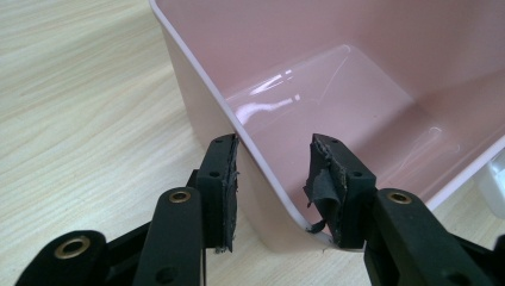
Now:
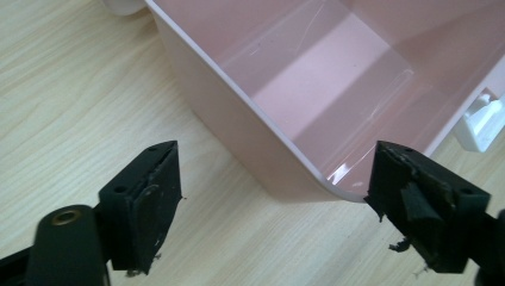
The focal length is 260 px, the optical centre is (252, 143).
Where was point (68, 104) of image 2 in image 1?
[76, 128]
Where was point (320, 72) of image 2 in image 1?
[335, 117]
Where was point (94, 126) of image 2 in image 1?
[95, 153]
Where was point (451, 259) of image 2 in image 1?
on the gripper
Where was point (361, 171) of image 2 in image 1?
hidden
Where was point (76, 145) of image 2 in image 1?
[73, 170]
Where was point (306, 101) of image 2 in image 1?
hidden
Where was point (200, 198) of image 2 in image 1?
hidden
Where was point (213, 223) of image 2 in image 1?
hidden
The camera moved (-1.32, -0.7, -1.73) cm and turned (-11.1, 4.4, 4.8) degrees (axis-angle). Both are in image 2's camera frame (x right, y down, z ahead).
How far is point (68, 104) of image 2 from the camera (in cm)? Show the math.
Match in image 1: (76, 128)
Lens distortion: small
With the camera's turn undone = (76, 128) rotated by (11.1, -4.4, -4.8) degrees = (37, 91)
Parallax in x = 37 - 68 = -31 px
Pixels from centre = 37 - 252 = -215 px
Depth = (focal length · move right - pixels from centre · move ahead) / parallax = (260 · (-1.32) - (-215) · (-1.73)) / (-31) = (-343.2 - 371.95) / (-31) = -715.15 / (-31) = 23.1 cm
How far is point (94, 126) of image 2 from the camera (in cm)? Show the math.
Match in image 1: (95, 153)
Lens distortion: small
With the camera's turn undone = (95, 153) rotated by (11.1, -4.4, -4.8) degrees = (65, 116)
Parallax in x = 65 - 94 = -29 px
Pixels from centre = 65 - 252 = -187 px
Depth = (focal length · move right - pixels from centre · move ahead) / parallax = (260 · (-1.32) - (-187) · (-1.73)) / (-29) = (-343.2 - 323.51) / (-29) = -666.71 / (-29) = 23.0 cm
